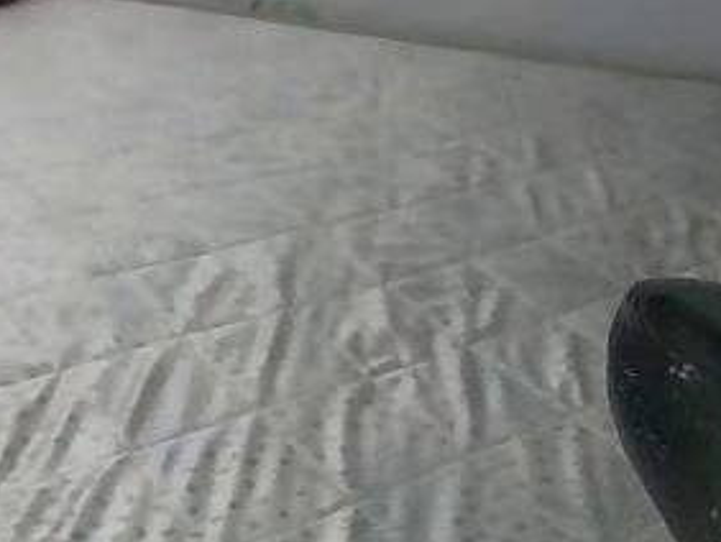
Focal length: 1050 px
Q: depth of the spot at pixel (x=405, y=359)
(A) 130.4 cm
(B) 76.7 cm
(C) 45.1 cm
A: B
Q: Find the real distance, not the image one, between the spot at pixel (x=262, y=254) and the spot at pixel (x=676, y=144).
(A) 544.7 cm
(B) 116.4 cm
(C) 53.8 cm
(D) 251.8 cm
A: C
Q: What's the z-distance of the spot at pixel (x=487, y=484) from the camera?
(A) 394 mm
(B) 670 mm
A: B
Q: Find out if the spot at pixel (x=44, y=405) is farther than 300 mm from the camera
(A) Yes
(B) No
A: A
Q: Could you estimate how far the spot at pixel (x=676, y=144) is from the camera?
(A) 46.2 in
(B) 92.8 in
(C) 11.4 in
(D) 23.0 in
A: A
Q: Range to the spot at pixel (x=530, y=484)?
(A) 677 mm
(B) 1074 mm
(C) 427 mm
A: A
